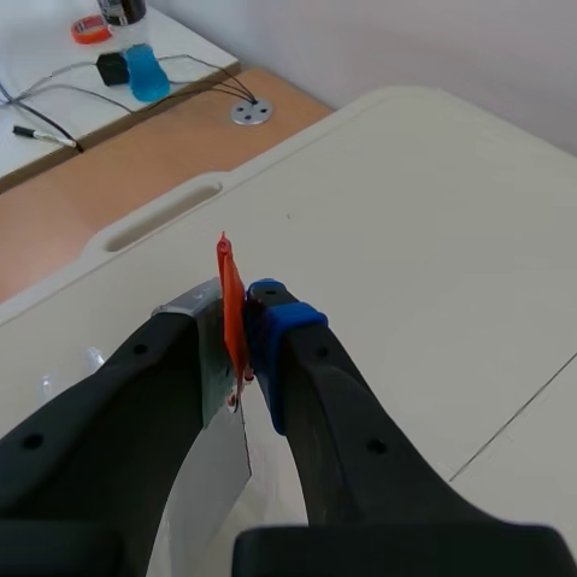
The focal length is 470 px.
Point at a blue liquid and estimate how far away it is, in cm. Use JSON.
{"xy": [151, 84], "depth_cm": 83.4}
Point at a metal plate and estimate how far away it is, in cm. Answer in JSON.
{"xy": [247, 113], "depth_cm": 80.9}
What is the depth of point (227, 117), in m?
0.808
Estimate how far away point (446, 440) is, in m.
0.248
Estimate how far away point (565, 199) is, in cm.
33.8
